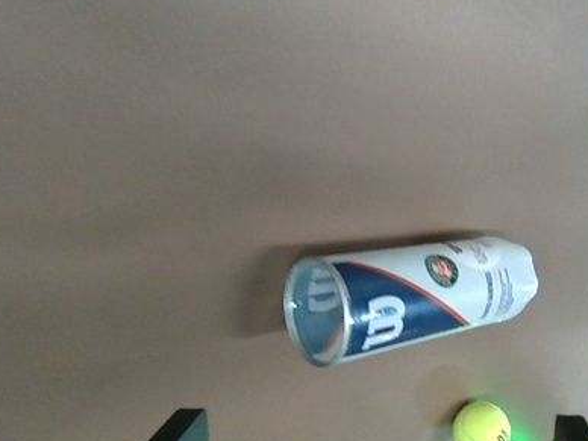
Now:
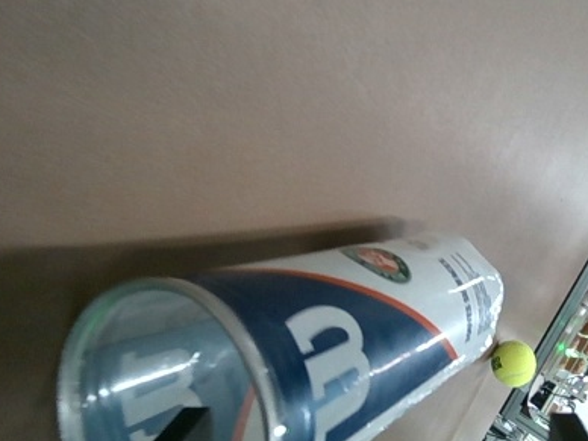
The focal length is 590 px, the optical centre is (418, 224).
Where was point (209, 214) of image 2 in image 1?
[349, 206]
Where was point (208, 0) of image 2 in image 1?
[336, 123]
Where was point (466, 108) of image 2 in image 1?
[519, 139]
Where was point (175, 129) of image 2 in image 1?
[328, 172]
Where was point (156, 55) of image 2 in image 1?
[318, 147]
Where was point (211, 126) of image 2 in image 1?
[344, 169]
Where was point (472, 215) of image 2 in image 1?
[558, 206]
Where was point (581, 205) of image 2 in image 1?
out of view
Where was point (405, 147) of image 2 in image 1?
[470, 167]
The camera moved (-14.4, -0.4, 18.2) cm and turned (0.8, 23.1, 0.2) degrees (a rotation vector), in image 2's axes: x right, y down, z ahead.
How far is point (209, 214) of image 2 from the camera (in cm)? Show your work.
Match in image 1: (349, 206)
Lens distortion: small
With the camera's turn undone = (349, 206) rotated by (-0.8, -23.1, -0.2) degrees = (81, 213)
Shift in x = 81 − 209 = -128 px
Pixels from centre = 81 − 418 = -337 px
Depth = (focal length × move right − pixels from centre × move ahead) ÷ shift = (590 × (-14.4) − (-337) × 18.2) ÷ (-128) = (-8496 − (-6133.4)) ÷ (-128) = -2362.6 ÷ (-128) = 18.5 cm
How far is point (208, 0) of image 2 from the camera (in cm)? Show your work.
Match in image 1: (336, 123)
Lens distortion: small
With the camera's turn undone = (336, 123) rotated by (-0.8, -23.1, -0.2) degrees = (63, 117)
Shift in x = 63 − 208 = -145 px
Pixels from centre = 63 − 418 = -355 px
Depth = (focal length × move right − pixels from centre × move ahead) ÷ shift = (590 × (-14.4) − (-355) × 18.2) ÷ (-145) = (-8496 − (-6461)) ÷ (-145) = -2035 ÷ (-145) = 14.0 cm
